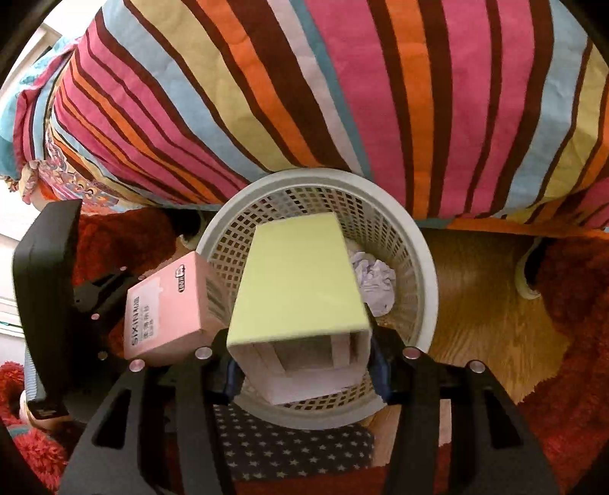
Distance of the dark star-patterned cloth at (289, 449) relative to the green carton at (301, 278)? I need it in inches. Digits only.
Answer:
8.5
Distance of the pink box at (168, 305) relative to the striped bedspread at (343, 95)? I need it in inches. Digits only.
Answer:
6.6
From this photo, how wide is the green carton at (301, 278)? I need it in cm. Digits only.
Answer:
4.8
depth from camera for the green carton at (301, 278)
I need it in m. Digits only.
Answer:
0.091
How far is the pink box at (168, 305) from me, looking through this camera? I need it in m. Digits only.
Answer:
0.122
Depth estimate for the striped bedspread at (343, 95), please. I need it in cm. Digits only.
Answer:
12.1
